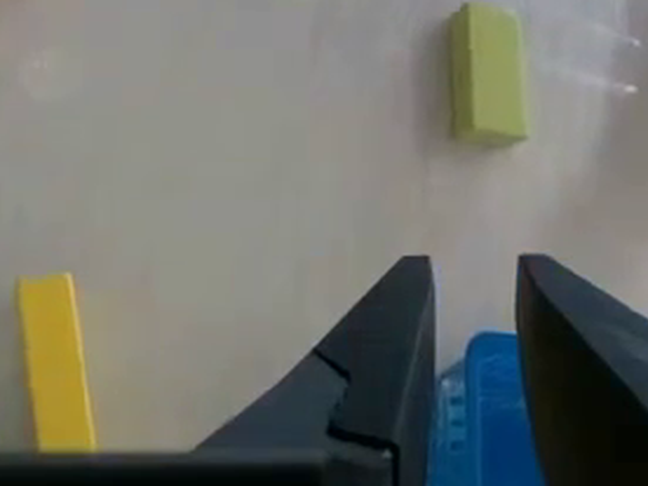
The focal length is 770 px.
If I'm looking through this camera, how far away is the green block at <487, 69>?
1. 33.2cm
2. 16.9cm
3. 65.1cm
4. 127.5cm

1.

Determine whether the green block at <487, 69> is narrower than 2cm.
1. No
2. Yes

1.

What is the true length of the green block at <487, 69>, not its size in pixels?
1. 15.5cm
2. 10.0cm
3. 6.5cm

3.

